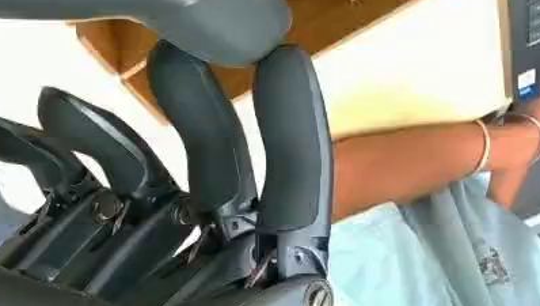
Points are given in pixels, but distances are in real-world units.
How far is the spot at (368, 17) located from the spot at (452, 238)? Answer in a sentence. That's roughly 38.9cm.
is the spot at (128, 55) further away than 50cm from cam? No.
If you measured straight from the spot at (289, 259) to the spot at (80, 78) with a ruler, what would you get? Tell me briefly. Just about 31.5cm.
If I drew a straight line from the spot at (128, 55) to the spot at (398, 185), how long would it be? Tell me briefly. Around 36.5cm.
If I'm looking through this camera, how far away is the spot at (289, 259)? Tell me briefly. About 12.8cm from the camera.
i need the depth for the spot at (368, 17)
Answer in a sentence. It's 23.9cm away.
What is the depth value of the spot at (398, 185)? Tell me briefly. About 56.1cm.
